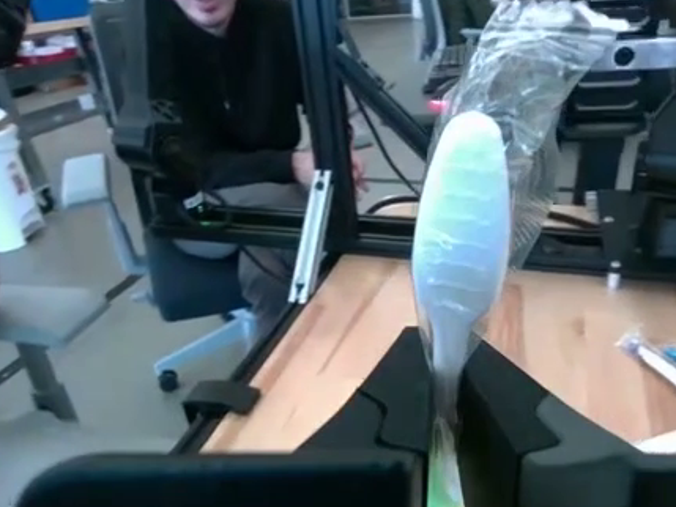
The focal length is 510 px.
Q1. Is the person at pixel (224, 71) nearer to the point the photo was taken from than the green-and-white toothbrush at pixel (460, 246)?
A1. Nope.

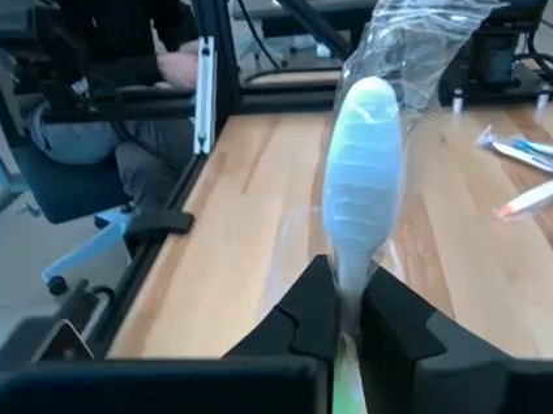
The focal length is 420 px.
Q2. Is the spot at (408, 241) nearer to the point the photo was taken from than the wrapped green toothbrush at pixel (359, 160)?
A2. Nope.

